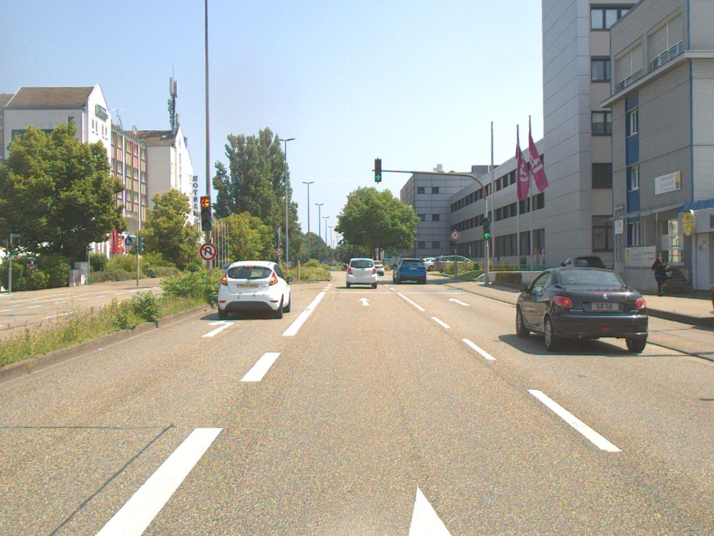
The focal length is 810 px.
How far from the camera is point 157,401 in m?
8.73

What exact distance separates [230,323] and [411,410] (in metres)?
11.5

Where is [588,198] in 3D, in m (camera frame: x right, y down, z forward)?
(15.02, -4.25, 51.97)

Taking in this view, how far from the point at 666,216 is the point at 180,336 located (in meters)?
28.9

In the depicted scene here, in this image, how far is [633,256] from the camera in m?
39.1

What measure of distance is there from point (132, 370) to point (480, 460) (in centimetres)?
663

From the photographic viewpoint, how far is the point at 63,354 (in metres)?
12.3

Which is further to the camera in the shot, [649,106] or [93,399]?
[649,106]

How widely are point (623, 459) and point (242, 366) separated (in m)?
6.57

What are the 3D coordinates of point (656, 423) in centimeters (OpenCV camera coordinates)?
(283, 140, 760)

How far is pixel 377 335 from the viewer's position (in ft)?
53.3

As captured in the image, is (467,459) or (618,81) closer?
(467,459)

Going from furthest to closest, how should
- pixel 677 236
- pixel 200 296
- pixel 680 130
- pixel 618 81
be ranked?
pixel 618 81, pixel 677 236, pixel 680 130, pixel 200 296

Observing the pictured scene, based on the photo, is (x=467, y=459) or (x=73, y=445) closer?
(x=467, y=459)

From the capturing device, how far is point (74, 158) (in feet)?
178

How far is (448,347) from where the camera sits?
1405 cm

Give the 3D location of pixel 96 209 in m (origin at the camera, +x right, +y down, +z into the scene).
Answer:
(-17.28, -3.71, 54.30)

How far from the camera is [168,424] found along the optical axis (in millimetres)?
7605

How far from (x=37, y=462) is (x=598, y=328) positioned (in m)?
8.78

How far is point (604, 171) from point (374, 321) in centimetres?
3711

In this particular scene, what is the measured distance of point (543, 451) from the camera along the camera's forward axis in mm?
6416

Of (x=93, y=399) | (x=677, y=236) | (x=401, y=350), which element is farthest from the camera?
(x=677, y=236)

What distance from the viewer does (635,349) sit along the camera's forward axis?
1375 centimetres
